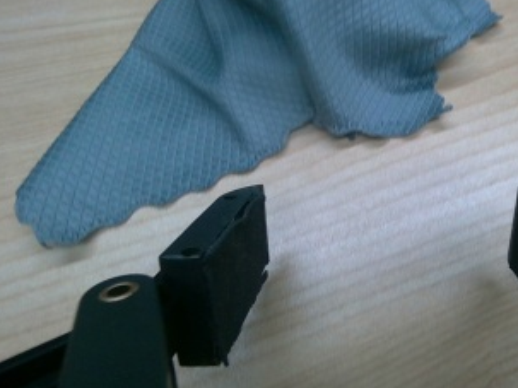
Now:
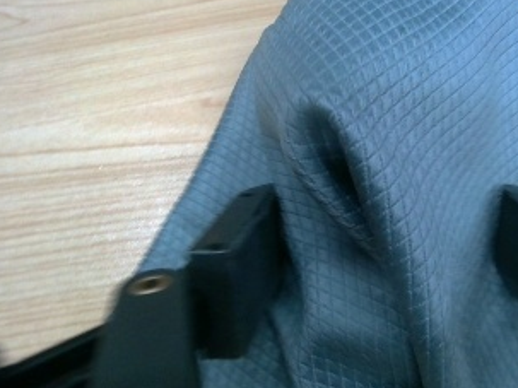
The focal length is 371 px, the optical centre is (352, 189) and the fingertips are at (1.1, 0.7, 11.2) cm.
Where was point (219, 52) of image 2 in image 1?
out of view
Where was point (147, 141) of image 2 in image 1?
[118, 16]
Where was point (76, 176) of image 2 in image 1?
[65, 39]
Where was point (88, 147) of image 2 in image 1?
[71, 23]
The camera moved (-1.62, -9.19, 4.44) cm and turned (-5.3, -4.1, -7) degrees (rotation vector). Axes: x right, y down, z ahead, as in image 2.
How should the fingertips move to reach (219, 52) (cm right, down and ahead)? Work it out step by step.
Same point in image 1: out of view, so can't triangulate
Estimated depth ≈ 14.1 cm
Right of the camera = (x − centre x) × depth ÷ focal length = (219 − 352) × 14.1 ÷ 371 = -5.1 cm
Down from the camera = (y − centre y) × depth ÷ focal length = (52 − 189) × 14.1 ÷ 371 = -5.2 cm
Offset = (right, down, depth) − fingertips = (-5.1, -5.2, 14.1) − (1.1, 0.7, 11.2) = (-6.2, -5.9, 2.9) cm
Would the fingertips close on that exact spot? no
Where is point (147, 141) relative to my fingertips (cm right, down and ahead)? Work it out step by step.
Same point in image 1: (118, 16)
Lens distortion: small
With the camera's turn undone = (118, 16) rotated by (5.3, 4.1, 7) degrees = (167, -46)
Shift in y = -46 − 141 = -187 px
Pixels from centre = -46 − 189 = -235 px
Depth = (focal length × move down − pixels from centre × move ahead) ÷ shift = (371 × (-9.19) − (-235) × 4.44) ÷ (-187) = (-3409.49 − (-1043.4)) ÷ (-187) = -2366.09 ÷ (-187) = 12.7 cm
Right of the camera = (x − centre x) × depth ÷ focal length = (147 − 352) × 12.7 ÷ 371 = -7.0 cm
Down from the camera = (y − centre y) × depth ÷ focal length = (141 − 189) × 12.7 ÷ 371 = -1.6 cm
Offset = (right, down, depth) − fingertips = (-7.0, -1.6, 12.7) − (1.1, 0.7, 11.2) = (-8.1, -2.3, 1.5) cm
Would the fingertips close on that exact spot? no
